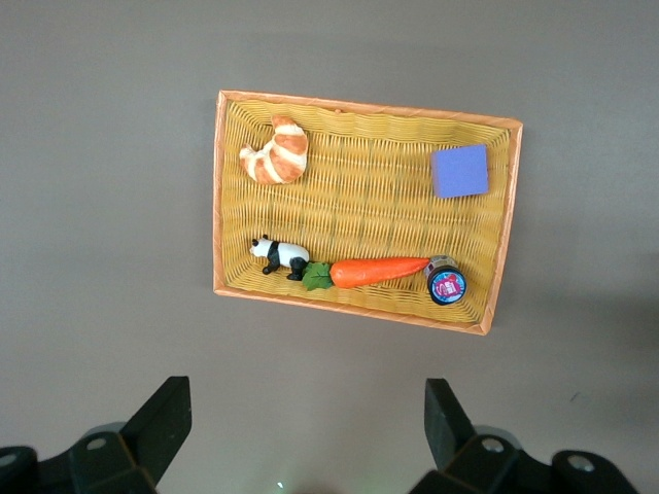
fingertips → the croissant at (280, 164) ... 42.7 centimeters
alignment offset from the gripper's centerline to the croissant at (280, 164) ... left 6.2 centimeters, up 14.7 centimeters
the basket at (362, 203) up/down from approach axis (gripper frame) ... up 9.5 centimeters
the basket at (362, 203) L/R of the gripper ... right
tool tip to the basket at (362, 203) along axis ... 43.5 centimeters
